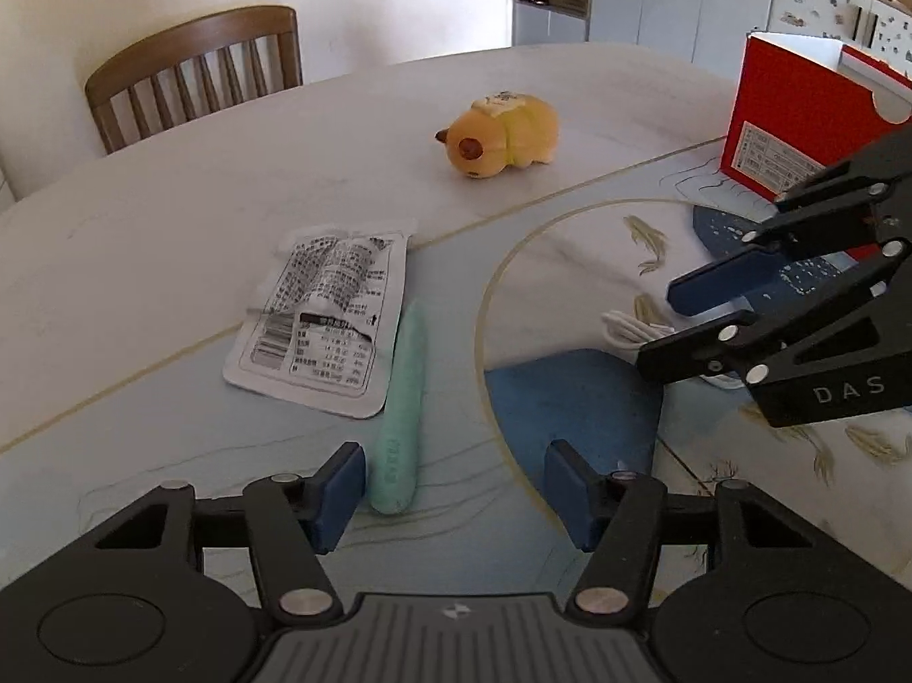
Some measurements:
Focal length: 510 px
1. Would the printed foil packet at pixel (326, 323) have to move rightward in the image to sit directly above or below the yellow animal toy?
Yes
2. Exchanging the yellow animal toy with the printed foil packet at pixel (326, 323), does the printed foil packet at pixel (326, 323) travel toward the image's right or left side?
Right
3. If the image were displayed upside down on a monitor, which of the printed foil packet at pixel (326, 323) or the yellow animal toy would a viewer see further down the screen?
The yellow animal toy
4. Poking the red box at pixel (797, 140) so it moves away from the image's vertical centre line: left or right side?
Left
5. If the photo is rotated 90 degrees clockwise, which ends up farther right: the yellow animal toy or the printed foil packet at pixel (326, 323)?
The yellow animal toy
